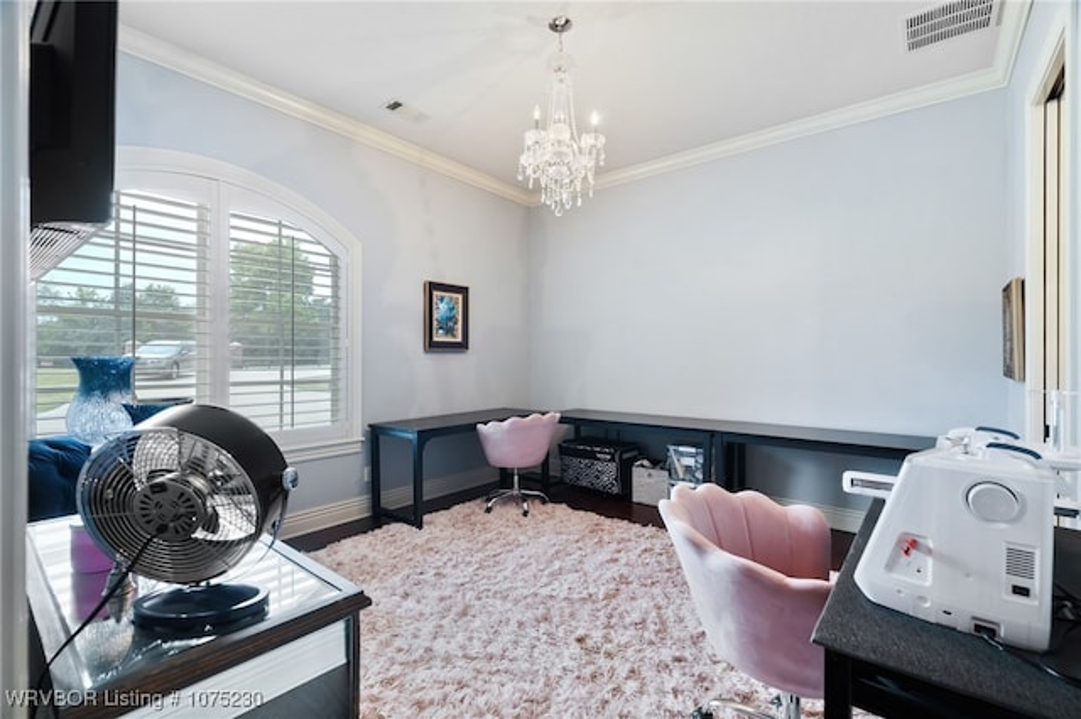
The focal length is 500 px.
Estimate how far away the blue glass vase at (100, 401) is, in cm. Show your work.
Edge pixels: (95, 357), (95, 447)
Physical size ~ 24.6 cm
Apparent size = 447 - 357 = 90 px
Depth = focal length * physical size / apparent size = 500 * 24.6 / 90 = 136.7 cm
